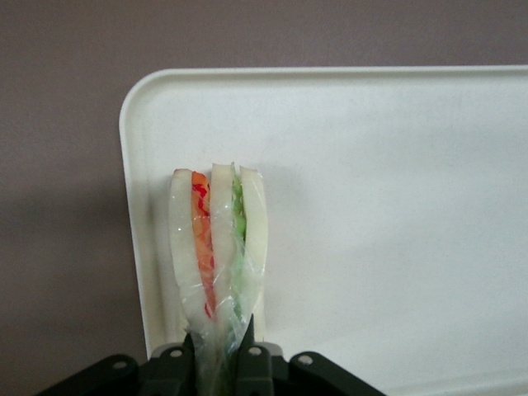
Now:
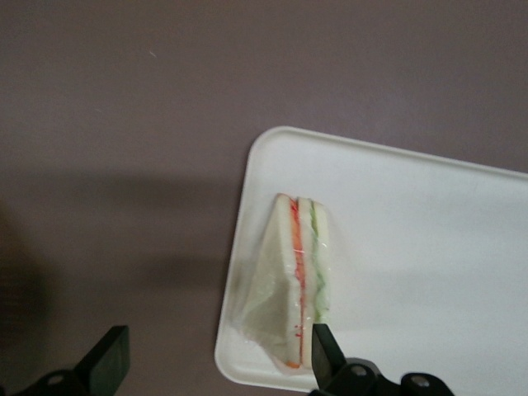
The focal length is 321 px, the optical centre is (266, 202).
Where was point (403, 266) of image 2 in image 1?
[387, 234]
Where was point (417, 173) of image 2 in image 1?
[376, 99]
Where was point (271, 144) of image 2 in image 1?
[152, 104]
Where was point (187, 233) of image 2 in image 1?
[64, 266]
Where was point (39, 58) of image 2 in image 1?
out of view
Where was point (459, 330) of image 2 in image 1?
[479, 298]
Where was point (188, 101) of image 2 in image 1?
out of view
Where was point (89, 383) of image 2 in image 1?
on the gripper
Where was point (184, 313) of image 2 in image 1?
hidden
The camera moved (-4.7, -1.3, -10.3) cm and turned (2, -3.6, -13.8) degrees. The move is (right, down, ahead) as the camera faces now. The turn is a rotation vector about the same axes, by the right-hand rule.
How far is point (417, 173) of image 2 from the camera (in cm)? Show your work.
Match in image 1: (376, 99)
Lens distortion: small
Without the rotation = (376, 99) rotated by (-2, 3.6, 13.8) degrees = (418, 141)
Shift in y = 141 − 173 = -32 px
Pixels from centre = 141 − 202 = -61 px
Depth = (focal length × move down − pixels from centre × move ahead) ÷ shift = (321 × (-1.3) − (-61) × (-10.3)) ÷ (-32) = (-417.3 − 628.3) ÷ (-32) = -1045.6 ÷ (-32) = 32.7 cm
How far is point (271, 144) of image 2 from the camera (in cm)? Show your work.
Match in image 1: (152, 104)
Lens distortion: small
Without the rotation = (152, 104) rotated by (-2, 3.6, 13.8) degrees = (200, 96)
Shift in x = 200 − 271 = -71 px
Pixels from centre = 200 − 266 = -66 px
Depth = (focal length × move right − pixels from centre × move ahead) ÷ shift = (321 × (-4.7) − (-66) × (-10.3)) ÷ (-71) = (-1508.7 − 679.8) ÷ (-71) = -2188.5 ÷ (-71) = 30.8 cm
